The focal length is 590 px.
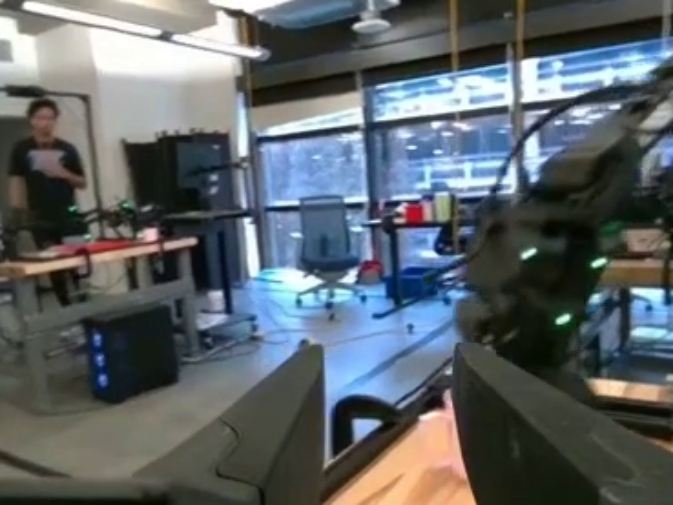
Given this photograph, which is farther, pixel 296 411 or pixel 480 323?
pixel 480 323

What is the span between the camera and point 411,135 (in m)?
5.27

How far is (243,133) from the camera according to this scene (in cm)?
595.8

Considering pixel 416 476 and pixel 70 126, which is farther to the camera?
pixel 70 126

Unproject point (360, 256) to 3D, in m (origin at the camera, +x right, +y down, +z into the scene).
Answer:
(0.225, 0.037, 5.594)

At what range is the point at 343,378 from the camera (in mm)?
3738

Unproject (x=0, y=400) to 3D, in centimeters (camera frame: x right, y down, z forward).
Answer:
(-215.6, 95.0, 375.4)

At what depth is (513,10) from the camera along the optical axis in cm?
449.6

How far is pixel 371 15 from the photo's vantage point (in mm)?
5154

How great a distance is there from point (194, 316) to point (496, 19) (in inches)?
127.87

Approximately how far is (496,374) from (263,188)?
238.23 inches

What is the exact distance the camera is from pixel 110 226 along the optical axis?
3.98 meters

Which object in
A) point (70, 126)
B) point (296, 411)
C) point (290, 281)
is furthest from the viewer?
point (290, 281)

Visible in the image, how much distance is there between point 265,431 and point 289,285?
235.89 inches

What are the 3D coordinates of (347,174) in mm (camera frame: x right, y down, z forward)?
(105, -740, 5633)

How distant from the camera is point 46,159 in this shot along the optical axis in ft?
12.11

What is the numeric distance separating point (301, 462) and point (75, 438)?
3.46 metres

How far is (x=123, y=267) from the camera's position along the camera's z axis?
3904 mm

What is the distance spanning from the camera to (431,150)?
518.9 centimetres

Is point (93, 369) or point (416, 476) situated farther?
point (93, 369)

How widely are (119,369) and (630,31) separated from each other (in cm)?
412.8

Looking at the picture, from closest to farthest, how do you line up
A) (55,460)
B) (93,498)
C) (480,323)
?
1. (93,498)
2. (480,323)
3. (55,460)

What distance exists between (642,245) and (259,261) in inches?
174.56
